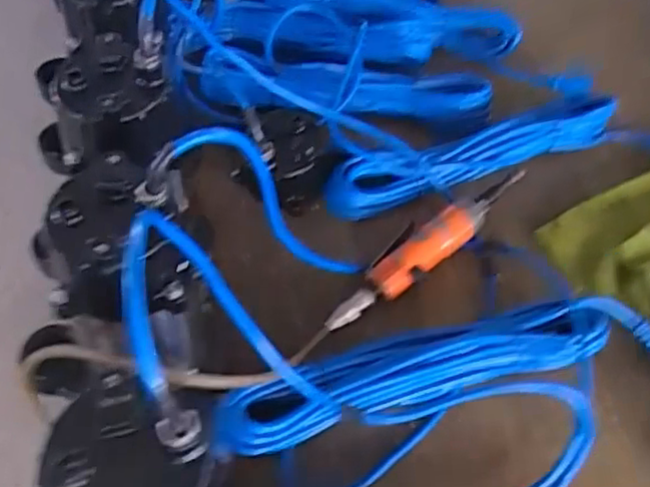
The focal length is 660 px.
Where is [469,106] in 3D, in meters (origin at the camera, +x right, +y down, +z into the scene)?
(0.172, -0.163, 0.785)

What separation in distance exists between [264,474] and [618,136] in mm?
589

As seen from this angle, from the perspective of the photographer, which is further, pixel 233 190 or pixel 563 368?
pixel 233 190

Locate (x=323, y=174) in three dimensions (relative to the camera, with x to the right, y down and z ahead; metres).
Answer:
(-0.001, -0.074, 0.708)

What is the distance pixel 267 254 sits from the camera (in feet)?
2.213

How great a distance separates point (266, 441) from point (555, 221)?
40.5cm

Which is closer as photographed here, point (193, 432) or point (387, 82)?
point (193, 432)

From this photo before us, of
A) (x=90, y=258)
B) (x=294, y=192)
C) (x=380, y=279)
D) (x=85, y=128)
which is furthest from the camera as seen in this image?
(x=294, y=192)

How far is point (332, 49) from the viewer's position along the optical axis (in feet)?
2.734

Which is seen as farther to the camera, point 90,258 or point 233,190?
point 233,190

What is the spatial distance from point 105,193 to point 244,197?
0.325 metres

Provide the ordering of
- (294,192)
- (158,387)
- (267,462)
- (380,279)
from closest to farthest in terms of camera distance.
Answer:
1. (158,387)
2. (267,462)
3. (380,279)
4. (294,192)

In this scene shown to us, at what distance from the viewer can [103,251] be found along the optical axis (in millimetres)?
391

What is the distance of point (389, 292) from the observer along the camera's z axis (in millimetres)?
638

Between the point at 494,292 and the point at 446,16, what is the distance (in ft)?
1.314

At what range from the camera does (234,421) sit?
524 mm

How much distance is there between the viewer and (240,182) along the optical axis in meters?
0.731

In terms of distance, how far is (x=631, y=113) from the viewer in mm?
910

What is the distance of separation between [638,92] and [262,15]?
525 mm

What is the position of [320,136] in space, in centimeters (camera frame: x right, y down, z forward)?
(-0.4, -11.7, 71.8)

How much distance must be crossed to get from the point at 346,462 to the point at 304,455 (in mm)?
36

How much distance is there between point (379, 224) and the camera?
0.720 metres

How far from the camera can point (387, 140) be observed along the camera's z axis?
28.39 inches
